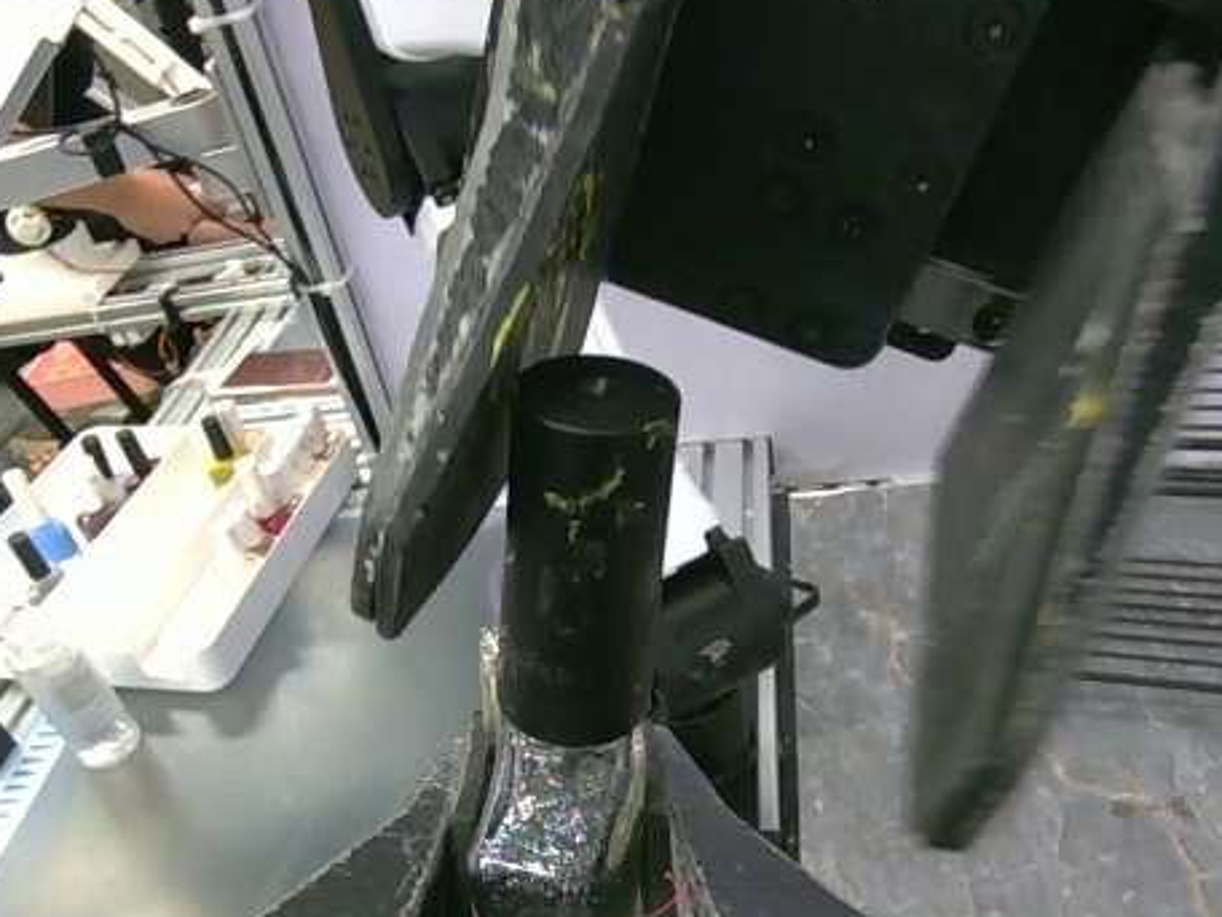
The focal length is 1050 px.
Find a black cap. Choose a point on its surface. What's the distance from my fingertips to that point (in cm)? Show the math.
Where the fingertips would meet: at (568, 752), depth ≈ 14.9 cm
Black cap: at (596, 416), depth ≈ 8.7 cm
Ahead = object depth - fingertip depth = 8.7 - 14.9 = -6.2 cm
Right of the fingertips ≈ 0.3 cm
Down from the fingertips ≈ -3.6 cm
Total distance = √(ahead² + right² + down²) = √((-6.2)² + 0.3² + (-3.6)²) = 7.2 cm
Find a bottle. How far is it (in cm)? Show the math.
Location: (54, 671)
Edge pixels: (42, 708), (94, 667)
Apparent size = √((94 - 42)² + (708 - 667)²) = 66 px
Actual size ≈ 3.9 cm
Depth = focal length × actual size / apparent size = 1050 × 3.9 / 66 = 62.0 cm
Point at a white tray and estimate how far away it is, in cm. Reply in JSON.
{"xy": [154, 601], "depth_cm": 73.2}
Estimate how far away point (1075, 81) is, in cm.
12.6
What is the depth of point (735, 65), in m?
0.127
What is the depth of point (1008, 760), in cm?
8.0
